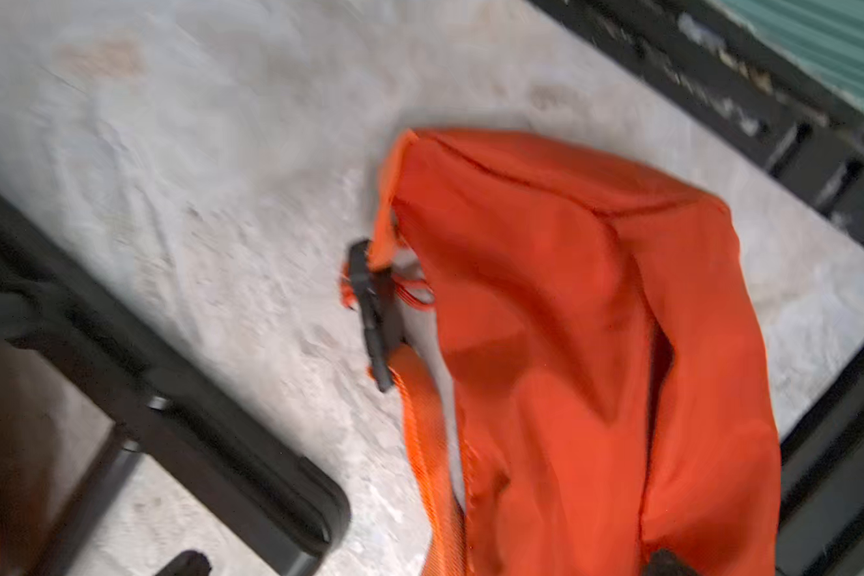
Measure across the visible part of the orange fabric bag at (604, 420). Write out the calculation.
Actual size ≈ 14.9 cm
Endpoints: (405, 432), (770, 411)
Apparent size = √((770 − 405)² + (432 − 411)²) = 366 px
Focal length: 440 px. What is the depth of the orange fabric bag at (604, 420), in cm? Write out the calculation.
Distance = focal length × actual size / apparent size = 440 × 14.9 / 366 = 17.9 cm
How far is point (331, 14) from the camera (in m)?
0.236
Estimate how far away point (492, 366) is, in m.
0.177
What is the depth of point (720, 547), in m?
0.177
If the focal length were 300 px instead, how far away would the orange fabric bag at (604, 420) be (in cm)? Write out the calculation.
Distance = focal length × actual size / apparent size = 300 × 14.9 / 366 = 12.2 cm
